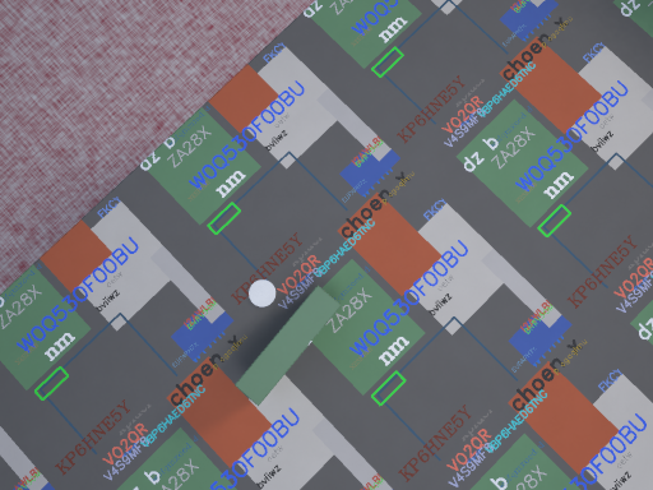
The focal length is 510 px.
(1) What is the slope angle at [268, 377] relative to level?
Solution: around 0°
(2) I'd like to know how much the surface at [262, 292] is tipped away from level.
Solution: around 0°
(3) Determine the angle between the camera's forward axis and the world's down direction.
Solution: around 6°
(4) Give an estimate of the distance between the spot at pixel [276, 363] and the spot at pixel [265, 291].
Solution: around 83 mm
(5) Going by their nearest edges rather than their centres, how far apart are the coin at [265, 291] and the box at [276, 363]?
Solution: around 24 mm
